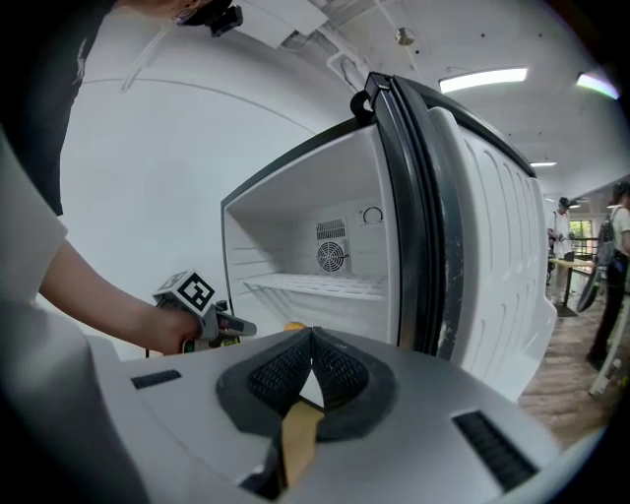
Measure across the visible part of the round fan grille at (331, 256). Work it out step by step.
Real span: about 7.9 cm
Edges: (317, 256), (345, 256)
Apparent span = 345 - 317 = 28 px
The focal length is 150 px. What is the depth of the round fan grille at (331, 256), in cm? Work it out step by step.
Distance from the camera = focal length * real span / apparent span = 150 * 7.9 / 28 = 42.3 cm
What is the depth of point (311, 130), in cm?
107.3
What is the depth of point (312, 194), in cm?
29.8
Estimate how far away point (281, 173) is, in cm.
20.9
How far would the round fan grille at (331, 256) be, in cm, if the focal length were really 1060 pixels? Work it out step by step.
Distance from the camera = focal length * real span / apparent span = 1060 * 7.9 / 28 = 299.1 cm
